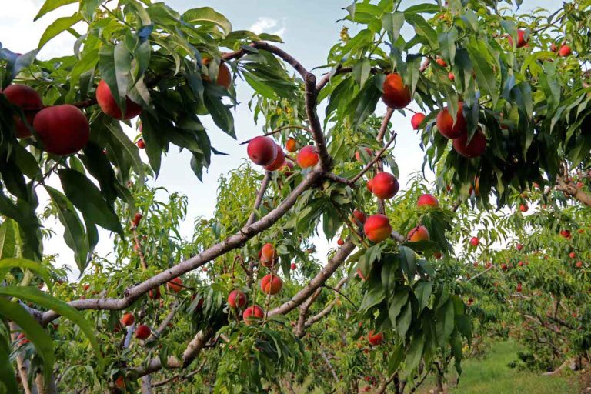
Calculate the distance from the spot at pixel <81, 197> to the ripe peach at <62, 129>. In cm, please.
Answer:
11.2 centimetres.
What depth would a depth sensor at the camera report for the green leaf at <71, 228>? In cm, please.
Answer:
88.3 centimetres.
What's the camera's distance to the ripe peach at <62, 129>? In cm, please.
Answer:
76.8 centimetres.
